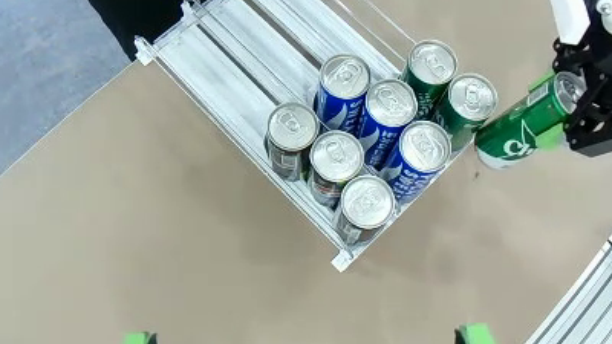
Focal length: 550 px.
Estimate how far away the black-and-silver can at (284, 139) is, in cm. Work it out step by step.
Actual span ≈ 4.3 cm
Edges: (267, 134), (310, 146)
Span in the image = √((310 - 267)² + (146 - 134)²) = 45 px
Depth = focal length · actual span / span in the image = 550 · 4.3 / 45 = 52.6 cm
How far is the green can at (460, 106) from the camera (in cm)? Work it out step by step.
Actual span ≈ 4.9 cm
Edges: (446, 95), (483, 125)
Span in the image = √((483 - 446)² + (125 - 95)²) = 48 px
Depth = focal length · actual span / span in the image = 550 · 4.9 / 48 = 56.1 cm
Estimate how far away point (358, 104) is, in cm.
54.3
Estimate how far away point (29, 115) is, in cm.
161.4
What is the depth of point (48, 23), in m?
1.712
